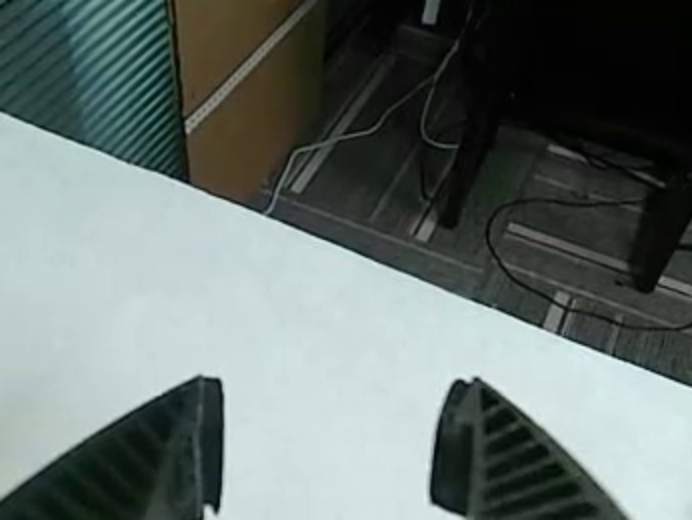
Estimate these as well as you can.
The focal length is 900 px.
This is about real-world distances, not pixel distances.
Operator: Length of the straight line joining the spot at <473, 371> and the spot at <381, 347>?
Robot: 4.9 centimetres.
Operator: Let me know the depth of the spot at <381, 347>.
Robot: 47.5 centimetres.
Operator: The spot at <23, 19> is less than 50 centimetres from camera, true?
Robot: No.
